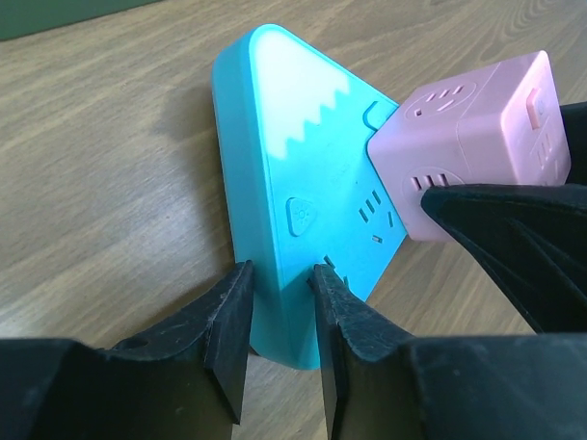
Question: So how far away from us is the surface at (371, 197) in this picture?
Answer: approximately 170 mm

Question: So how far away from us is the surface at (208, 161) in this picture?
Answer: approximately 173 mm

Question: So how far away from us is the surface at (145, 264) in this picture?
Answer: approximately 151 mm

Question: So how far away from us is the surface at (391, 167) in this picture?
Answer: approximately 165 mm

